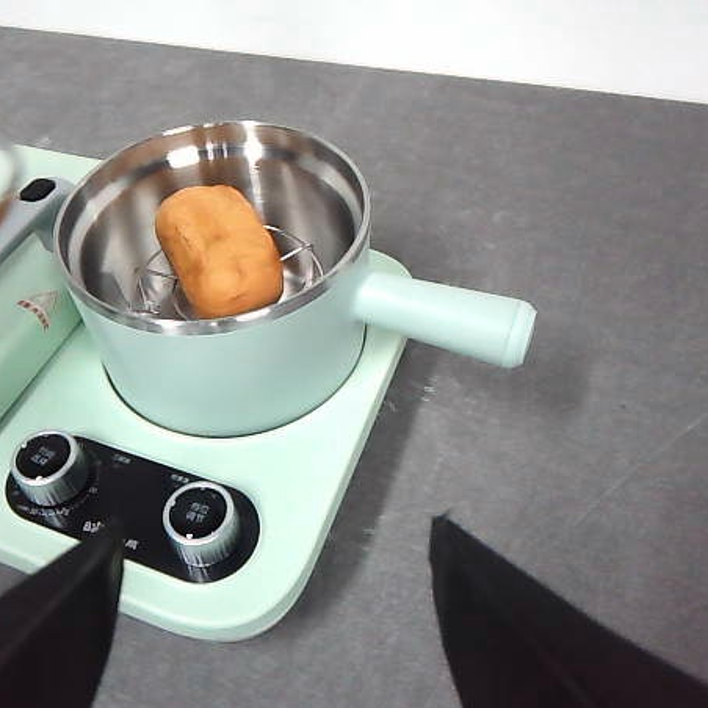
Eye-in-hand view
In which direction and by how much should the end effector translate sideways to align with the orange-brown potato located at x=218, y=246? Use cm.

Best guess: 2.7 cm left.

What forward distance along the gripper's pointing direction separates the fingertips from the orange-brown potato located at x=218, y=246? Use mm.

Approximately 236 mm.

